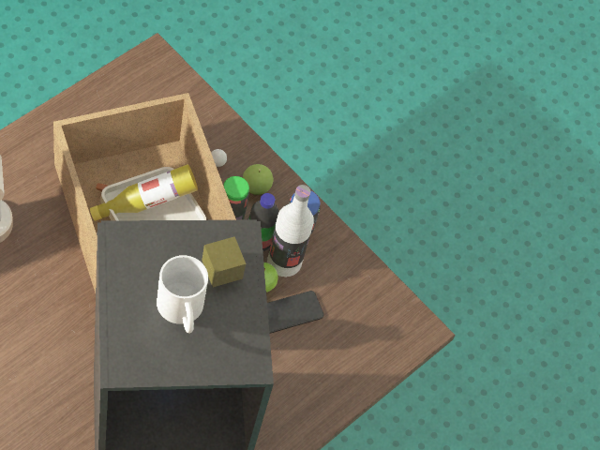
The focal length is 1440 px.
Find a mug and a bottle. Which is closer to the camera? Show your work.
Mug: at (182, 291), depth ≈ 236.1 cm
Bottle: at (266, 217), depth ≈ 304.2 cm
Comparison: 236.1 < 304.2
Closer: mug
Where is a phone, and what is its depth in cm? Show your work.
Location: (293, 311)
Opposite edges: (288, 296), (297, 325)
Span in the image = √((297 − 288)² + (325 − 296)²) = 30 px
Real span ≈ 6.7 cm
Depth = focal length × real span ÷ span in the image = 1440 × 6.7 ÷ 30 = 321.6 cm
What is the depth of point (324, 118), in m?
4.451
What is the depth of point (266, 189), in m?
3.195
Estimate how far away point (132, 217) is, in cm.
310.8
